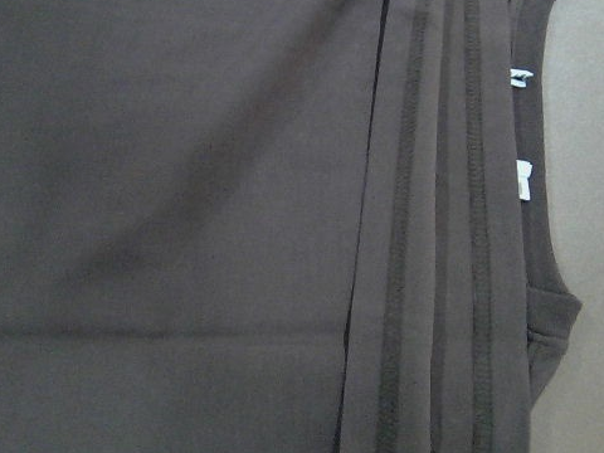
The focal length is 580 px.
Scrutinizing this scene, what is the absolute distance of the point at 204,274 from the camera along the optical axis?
250mm

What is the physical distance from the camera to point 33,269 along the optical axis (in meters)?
0.25

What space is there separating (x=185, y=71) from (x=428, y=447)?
20.0 centimetres

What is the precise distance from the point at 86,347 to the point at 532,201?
20.4 centimetres

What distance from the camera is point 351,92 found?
280 millimetres

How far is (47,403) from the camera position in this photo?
232 millimetres

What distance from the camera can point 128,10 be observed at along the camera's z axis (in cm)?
29.1

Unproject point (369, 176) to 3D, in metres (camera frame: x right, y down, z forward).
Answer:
(0.031, -0.023, 0.266)

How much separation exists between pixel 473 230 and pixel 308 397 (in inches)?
4.00

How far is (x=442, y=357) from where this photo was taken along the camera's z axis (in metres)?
0.24

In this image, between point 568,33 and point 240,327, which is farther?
point 568,33

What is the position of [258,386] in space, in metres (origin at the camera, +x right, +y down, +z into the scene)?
(-0.017, 0.064, 0.237)

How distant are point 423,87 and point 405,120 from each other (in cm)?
2.0

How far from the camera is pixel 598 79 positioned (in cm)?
28.7

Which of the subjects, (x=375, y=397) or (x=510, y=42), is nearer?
(x=375, y=397)

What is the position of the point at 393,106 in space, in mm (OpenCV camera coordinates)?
(44, -58, 276)

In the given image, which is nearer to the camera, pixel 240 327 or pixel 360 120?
pixel 240 327

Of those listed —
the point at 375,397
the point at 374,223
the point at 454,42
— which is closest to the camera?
the point at 375,397

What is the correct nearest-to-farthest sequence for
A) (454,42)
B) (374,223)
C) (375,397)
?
(375,397) < (374,223) < (454,42)

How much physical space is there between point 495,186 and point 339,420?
0.407 feet

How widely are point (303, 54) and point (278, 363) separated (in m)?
0.15

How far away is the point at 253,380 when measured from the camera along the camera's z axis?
23.7 cm

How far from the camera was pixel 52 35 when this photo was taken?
28.6cm
